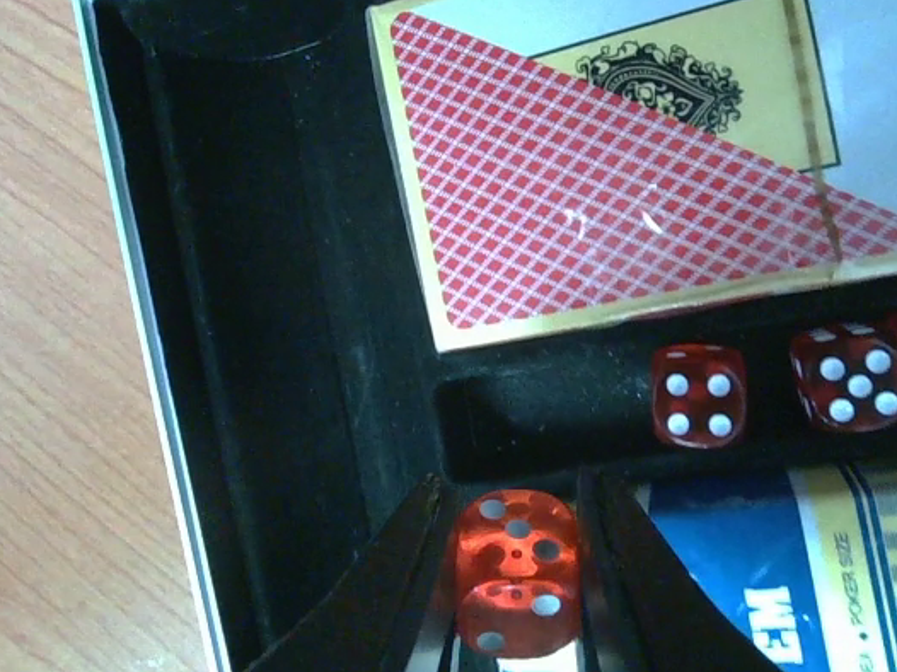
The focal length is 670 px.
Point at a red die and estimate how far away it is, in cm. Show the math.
Position in the image: (700, 381)
Endpoints: (699, 347), (699, 447)
Size in pixels = 447 - 347 = 100 px
Physical size: about 1.7 cm
Distance from the camera = focal length * physical size / size in pixels = 670 * 1.7 / 100 = 11.4 cm
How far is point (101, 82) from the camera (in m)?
0.128
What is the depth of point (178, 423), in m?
0.129
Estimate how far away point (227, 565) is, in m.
0.131
